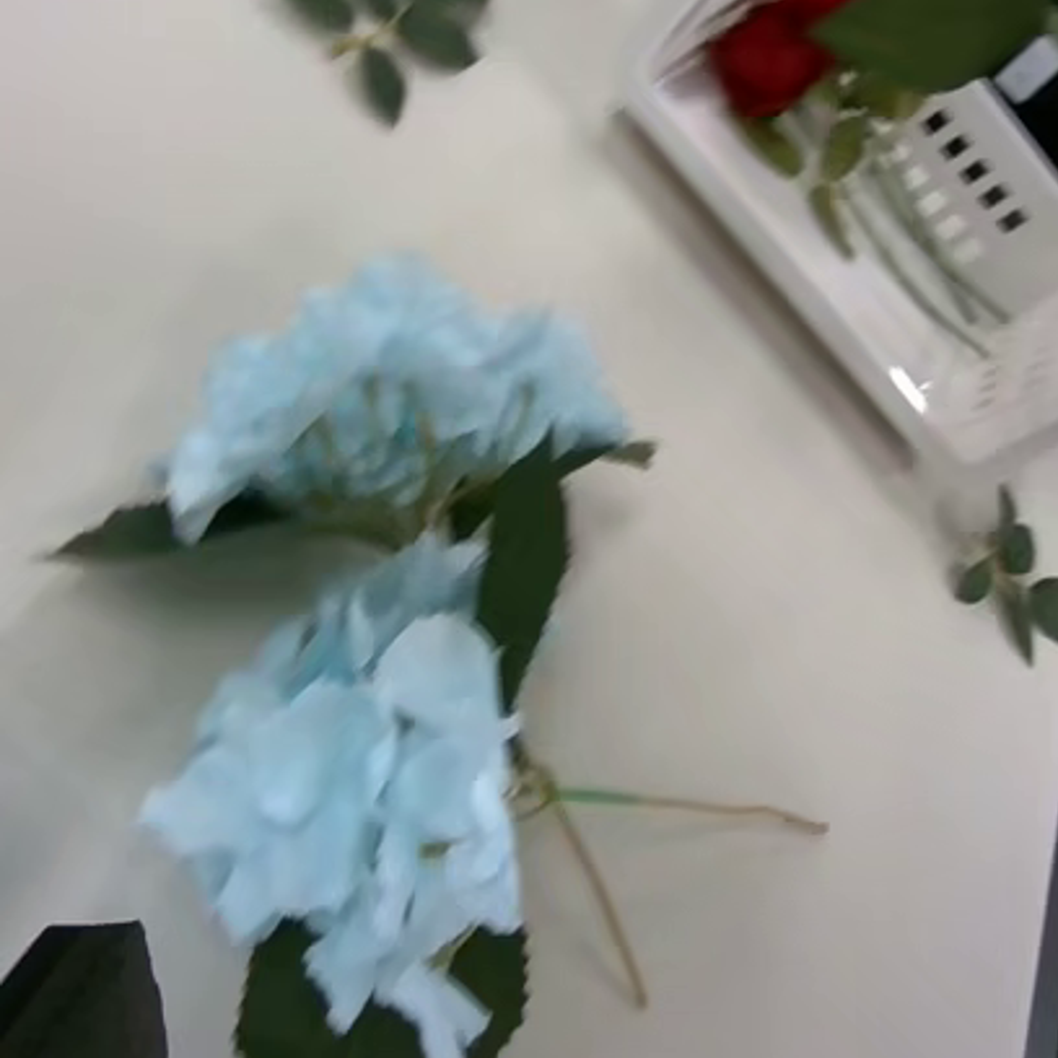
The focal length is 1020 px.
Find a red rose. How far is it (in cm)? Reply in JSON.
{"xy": [763, 66], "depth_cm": 67.7}
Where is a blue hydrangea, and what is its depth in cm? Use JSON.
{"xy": [395, 382], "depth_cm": 34.5}
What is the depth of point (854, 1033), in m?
0.448
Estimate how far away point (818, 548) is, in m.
0.582
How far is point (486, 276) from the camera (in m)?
0.506
